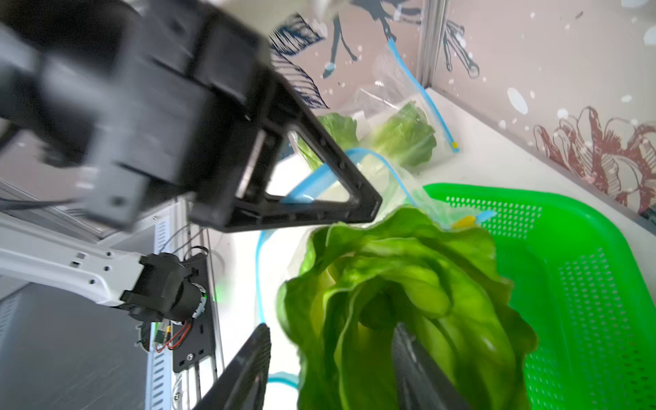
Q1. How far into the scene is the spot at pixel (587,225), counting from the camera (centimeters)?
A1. 30.6 cm or so.

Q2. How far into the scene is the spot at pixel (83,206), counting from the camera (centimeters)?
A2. 6.1 cm or so.

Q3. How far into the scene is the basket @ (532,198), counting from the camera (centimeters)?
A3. 33.6 cm or so.

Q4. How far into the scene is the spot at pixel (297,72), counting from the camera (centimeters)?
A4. 56.4 cm or so.

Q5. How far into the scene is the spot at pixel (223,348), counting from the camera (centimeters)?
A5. 40.3 cm or so.

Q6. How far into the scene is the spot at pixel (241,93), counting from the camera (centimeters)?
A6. 6.7 cm or so.

